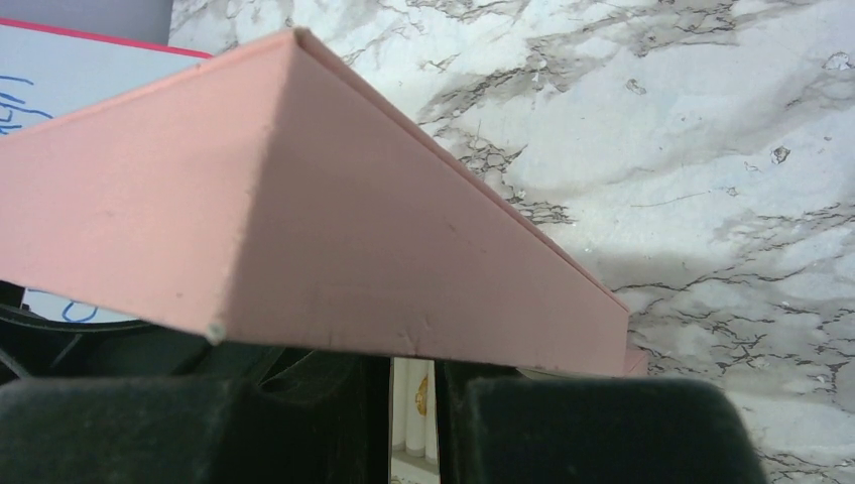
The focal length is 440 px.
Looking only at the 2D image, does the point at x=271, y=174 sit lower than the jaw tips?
no
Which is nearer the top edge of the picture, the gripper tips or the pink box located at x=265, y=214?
the pink box located at x=265, y=214
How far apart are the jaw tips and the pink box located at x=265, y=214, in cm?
10.4 cm
